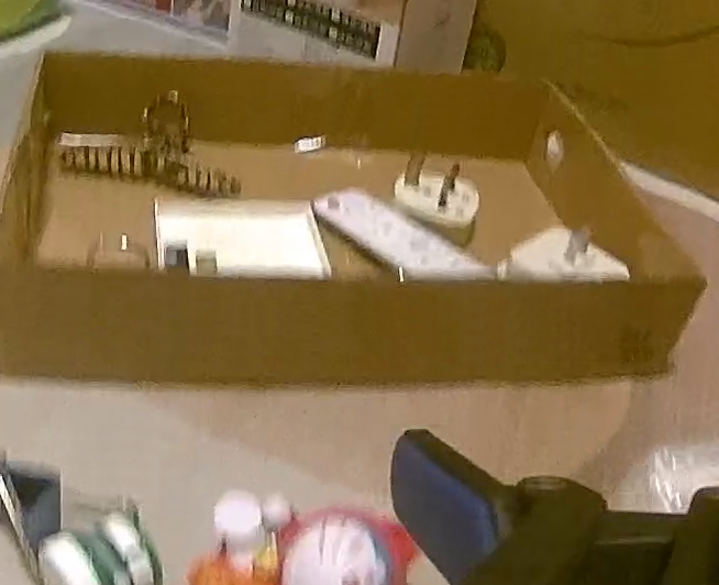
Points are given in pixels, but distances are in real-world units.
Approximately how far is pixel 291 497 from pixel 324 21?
0.32 m

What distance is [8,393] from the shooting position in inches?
12.90

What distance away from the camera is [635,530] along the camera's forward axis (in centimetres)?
9.6

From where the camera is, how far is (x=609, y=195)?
472mm

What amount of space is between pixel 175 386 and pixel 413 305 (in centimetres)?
10.9

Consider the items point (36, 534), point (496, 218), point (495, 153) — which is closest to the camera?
point (36, 534)

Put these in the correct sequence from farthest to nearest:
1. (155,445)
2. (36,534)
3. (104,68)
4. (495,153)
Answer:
(495,153)
(104,68)
(155,445)
(36,534)

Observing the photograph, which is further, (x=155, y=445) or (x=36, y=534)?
(x=155, y=445)

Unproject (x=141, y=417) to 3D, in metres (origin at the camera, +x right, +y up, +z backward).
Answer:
(-0.091, -0.053, -0.335)

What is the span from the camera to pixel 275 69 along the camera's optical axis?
0.49m

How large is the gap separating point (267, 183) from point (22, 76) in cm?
21.7

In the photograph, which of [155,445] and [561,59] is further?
[561,59]

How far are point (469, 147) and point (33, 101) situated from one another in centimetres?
29.3

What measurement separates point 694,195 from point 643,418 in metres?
0.27

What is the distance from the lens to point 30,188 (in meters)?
0.39

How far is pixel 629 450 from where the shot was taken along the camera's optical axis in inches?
15.00

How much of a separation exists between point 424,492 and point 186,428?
8.83 inches

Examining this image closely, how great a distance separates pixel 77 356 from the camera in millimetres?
330

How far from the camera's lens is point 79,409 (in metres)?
0.33

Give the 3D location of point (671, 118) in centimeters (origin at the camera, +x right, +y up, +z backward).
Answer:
(24.2, 12.5, -58.4)

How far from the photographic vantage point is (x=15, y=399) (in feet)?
1.07

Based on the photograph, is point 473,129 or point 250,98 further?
point 473,129

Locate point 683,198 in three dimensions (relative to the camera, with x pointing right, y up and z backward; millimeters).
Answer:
(252, 67, -594)
